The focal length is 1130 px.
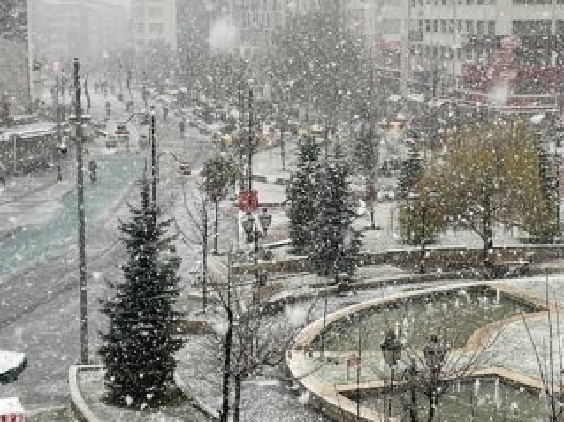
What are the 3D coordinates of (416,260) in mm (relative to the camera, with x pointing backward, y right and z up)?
(-32788, 3917, -1445)

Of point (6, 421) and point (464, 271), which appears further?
point (464, 271)

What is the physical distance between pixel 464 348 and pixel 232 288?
25.3 ft

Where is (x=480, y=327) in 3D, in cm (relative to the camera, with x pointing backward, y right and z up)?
(-2508, 443, -262)

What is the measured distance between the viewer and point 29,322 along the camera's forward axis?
28.8 meters

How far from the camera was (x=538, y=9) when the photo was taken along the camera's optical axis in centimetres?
7634

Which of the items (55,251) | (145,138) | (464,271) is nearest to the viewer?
(464,271)

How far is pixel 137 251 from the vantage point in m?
21.1

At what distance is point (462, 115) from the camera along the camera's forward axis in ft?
233

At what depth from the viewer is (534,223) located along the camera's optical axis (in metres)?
33.3

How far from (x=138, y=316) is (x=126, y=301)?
0.40m

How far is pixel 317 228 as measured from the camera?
30.9 metres

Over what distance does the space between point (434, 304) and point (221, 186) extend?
1606cm

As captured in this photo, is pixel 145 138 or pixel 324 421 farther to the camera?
pixel 145 138

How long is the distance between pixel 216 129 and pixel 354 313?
54942 mm

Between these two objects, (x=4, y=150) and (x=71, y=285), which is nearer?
(x=71, y=285)

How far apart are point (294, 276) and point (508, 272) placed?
5.96m

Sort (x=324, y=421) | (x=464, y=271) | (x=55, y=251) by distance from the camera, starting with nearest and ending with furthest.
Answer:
(x=324, y=421), (x=464, y=271), (x=55, y=251)

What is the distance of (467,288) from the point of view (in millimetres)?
28393

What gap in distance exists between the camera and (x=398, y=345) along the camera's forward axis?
17180 millimetres

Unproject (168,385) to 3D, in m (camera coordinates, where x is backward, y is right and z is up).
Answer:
(-21.44, -2.09, -3.26)

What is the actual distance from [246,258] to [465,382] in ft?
43.5

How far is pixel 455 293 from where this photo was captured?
28.2 meters
